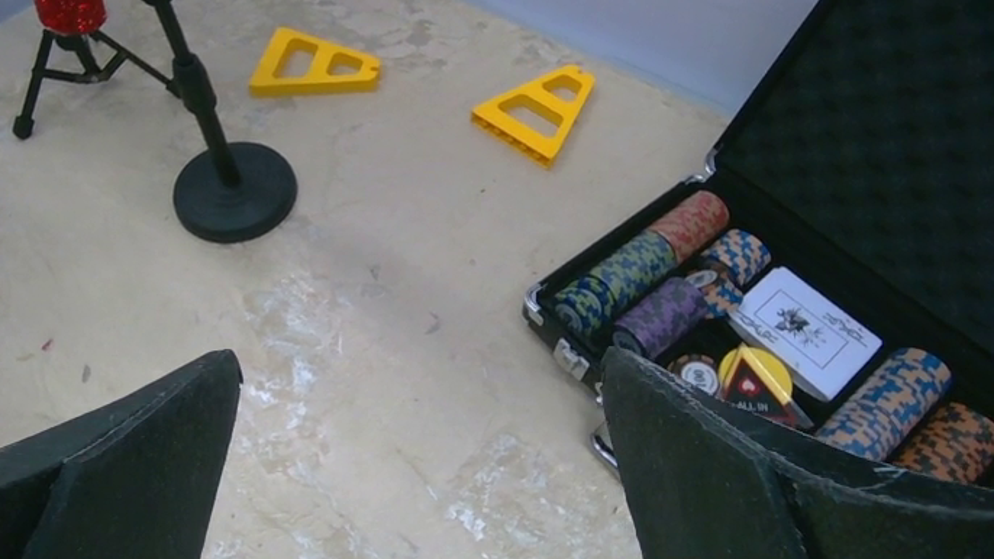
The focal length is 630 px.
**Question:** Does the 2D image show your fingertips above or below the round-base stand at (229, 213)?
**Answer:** Below.

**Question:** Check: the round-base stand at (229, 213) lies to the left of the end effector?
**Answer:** Yes.

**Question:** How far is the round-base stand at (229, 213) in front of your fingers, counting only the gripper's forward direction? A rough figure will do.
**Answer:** ~337 mm.

